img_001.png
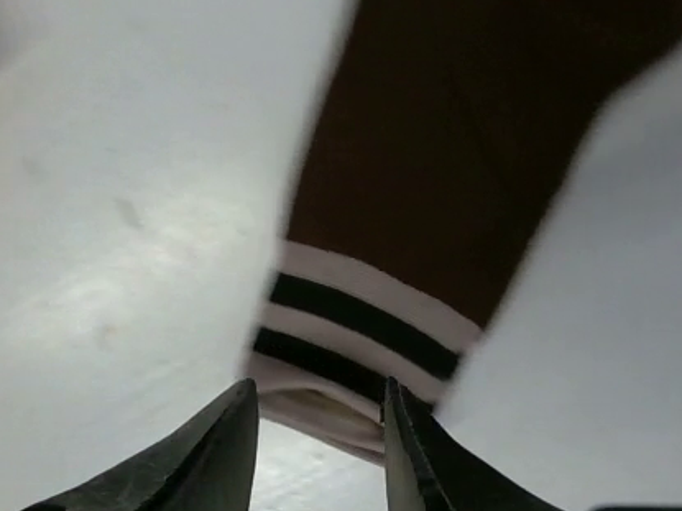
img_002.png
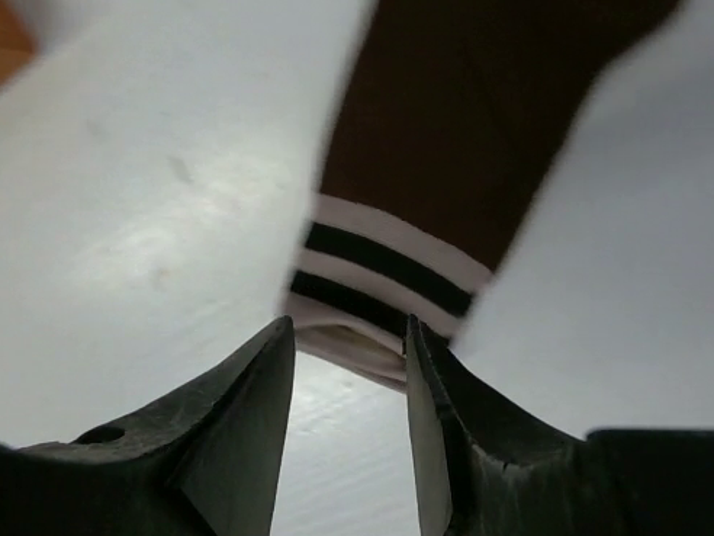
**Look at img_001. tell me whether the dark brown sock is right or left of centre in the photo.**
right

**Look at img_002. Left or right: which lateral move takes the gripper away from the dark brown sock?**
left

